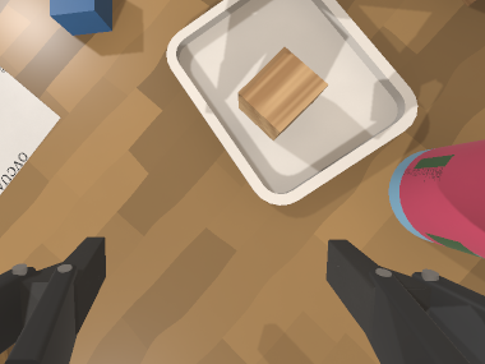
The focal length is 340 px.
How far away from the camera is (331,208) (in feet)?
0.77

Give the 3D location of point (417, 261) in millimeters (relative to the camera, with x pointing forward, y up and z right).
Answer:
(236, -45, 101)

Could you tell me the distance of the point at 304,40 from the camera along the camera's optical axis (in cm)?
23.2

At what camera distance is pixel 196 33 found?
226 mm

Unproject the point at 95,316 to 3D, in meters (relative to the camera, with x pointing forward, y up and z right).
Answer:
(0.234, -0.091, -0.102)

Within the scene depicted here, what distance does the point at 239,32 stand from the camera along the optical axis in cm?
23.2

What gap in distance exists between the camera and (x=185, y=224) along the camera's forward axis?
0.770 feet

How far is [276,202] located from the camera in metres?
0.22

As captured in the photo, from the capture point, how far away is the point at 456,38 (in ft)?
0.77

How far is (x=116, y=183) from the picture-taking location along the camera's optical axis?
9.22 inches

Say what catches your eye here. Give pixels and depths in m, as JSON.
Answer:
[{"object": "tray", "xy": [323, 44], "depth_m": 0.232}, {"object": "block", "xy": [280, 93], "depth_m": 0.191}]
